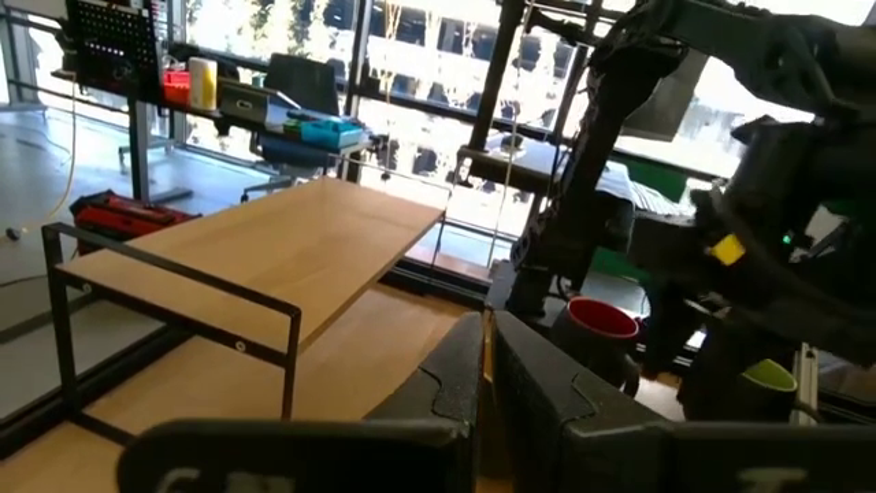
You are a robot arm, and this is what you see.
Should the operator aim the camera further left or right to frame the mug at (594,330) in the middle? right
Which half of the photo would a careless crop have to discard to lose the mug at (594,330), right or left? right
